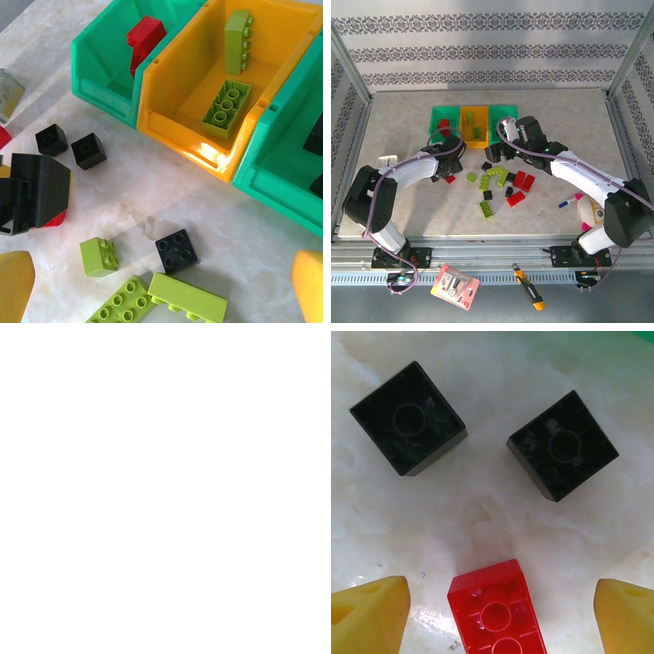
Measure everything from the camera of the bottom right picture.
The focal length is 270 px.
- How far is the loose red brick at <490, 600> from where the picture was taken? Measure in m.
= 0.106
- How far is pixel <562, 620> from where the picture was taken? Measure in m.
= 0.130
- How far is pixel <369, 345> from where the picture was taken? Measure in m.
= 0.122
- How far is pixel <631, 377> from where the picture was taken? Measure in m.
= 0.126
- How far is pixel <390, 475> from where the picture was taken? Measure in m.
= 0.125
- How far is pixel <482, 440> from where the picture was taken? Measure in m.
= 0.125
